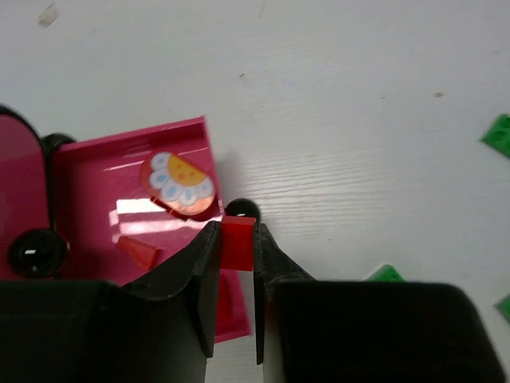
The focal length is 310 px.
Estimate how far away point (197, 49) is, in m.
0.359
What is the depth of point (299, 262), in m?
0.312
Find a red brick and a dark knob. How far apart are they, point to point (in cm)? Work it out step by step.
Red brick: at (237, 249), depth ≈ 13.7 cm
Dark knob: at (241, 210), depth ≈ 24.7 cm
Offset in the image plane ≈ 1.2 cm
Depth offset = 24.7 − 13.7 = 11.0 cm
Distance = √(offset in the image plane² + depth offset²) = √(1.2² + 11.0²) = 11.1 cm
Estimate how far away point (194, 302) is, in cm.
7.3
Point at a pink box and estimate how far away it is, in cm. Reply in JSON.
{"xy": [103, 175], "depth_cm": 26.9}
